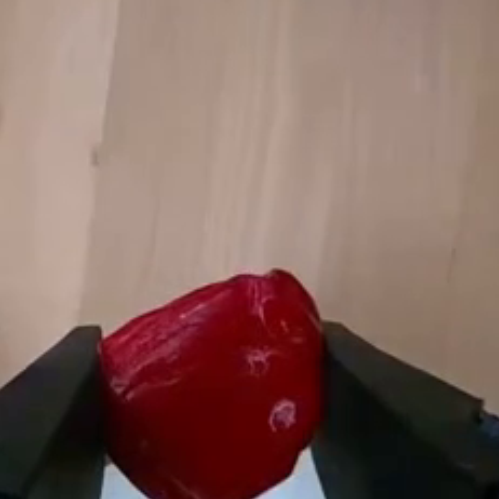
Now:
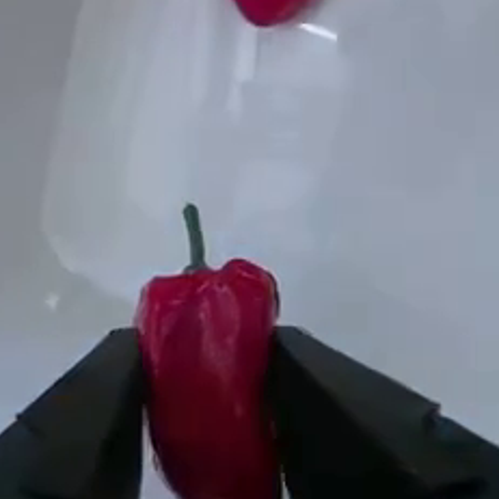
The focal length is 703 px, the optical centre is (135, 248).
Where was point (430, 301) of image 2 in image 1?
out of view
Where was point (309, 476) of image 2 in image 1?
on the gripper
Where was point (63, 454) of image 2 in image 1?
on the gripper
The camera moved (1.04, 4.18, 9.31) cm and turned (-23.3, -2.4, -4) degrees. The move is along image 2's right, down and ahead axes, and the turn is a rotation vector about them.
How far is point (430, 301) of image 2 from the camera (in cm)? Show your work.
Match in image 1: out of view, so can't triangulate
Depth by eye ~ 19.6 cm
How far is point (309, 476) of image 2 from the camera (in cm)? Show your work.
Match in image 1: it moves with the camera, so can't triangulate
Depth by eye ~ 8.3 cm
